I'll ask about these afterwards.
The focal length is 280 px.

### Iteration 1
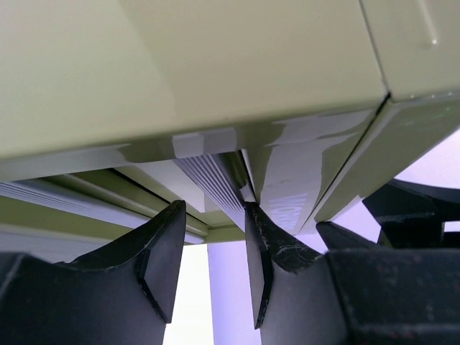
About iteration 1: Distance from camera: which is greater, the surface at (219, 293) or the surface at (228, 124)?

the surface at (219, 293)


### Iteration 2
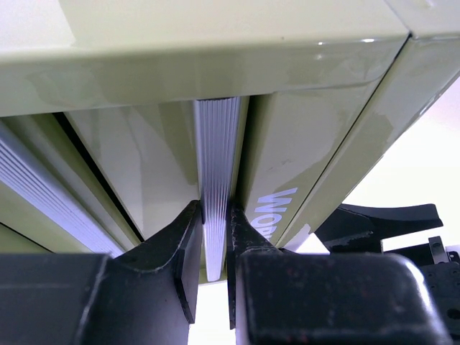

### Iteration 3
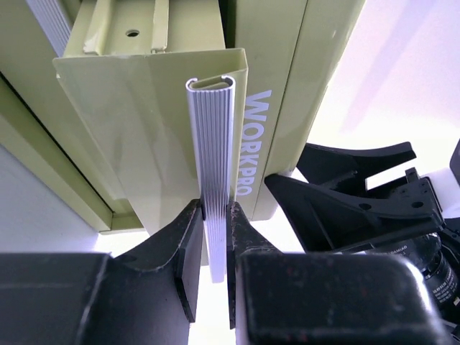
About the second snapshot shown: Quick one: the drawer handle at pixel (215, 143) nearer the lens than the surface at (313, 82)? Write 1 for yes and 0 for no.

0

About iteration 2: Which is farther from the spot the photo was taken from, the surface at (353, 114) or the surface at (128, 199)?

the surface at (128, 199)

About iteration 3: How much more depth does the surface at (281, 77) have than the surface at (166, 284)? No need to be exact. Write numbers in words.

eighty-nine millimetres

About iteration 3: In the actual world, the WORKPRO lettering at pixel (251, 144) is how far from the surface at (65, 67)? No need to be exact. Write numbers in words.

one hundred twenty-six millimetres

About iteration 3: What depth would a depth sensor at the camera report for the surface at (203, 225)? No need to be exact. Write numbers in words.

one hundred fifty millimetres

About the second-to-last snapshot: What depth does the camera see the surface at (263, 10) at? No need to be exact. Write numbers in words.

sixty-one millimetres

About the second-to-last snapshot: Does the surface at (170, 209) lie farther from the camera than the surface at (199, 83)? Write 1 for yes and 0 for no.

1

